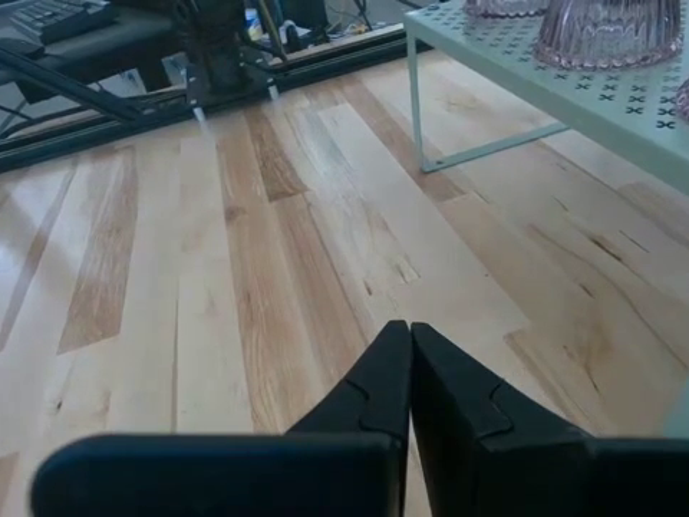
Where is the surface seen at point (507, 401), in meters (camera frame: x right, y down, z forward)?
(0.024, 0.021, 0.067)

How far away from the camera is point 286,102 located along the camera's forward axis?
2.086 ft

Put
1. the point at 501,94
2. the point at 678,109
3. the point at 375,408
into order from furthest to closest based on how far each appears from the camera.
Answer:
the point at 501,94 → the point at 678,109 → the point at 375,408

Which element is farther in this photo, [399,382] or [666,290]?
[666,290]

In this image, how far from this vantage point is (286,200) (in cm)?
44.3

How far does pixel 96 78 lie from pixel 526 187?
32.38 inches

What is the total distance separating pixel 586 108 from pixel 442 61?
1.634 ft

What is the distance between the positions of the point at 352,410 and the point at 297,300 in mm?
273

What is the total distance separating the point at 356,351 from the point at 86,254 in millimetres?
294

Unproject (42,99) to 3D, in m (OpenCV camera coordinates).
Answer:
(-0.519, -0.273, 0.827)

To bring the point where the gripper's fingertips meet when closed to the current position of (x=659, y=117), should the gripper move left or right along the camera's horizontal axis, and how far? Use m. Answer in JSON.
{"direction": "right", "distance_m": 0.105}

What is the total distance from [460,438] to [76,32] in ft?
3.671

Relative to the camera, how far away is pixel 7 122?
2.415ft

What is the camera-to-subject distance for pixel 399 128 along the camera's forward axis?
0.511m

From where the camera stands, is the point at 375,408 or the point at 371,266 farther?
the point at 371,266

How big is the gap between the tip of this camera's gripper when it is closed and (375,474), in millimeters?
75

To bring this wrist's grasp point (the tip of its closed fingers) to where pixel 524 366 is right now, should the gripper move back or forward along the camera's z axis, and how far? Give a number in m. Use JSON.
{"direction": "forward", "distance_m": 0.148}

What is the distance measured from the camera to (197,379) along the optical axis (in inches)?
11.74

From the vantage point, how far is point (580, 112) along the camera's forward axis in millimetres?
194

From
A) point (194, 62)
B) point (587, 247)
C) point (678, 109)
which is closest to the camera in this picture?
point (678, 109)

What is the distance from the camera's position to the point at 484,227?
355 millimetres

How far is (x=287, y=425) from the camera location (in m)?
0.260

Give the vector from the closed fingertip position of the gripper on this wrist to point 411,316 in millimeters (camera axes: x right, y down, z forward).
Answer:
(28, 19, 194)

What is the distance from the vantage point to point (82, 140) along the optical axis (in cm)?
64.8

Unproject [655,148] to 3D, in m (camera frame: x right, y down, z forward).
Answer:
(0.110, -0.039, 0.160)

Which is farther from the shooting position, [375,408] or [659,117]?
[659,117]

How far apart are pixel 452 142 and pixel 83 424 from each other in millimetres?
385
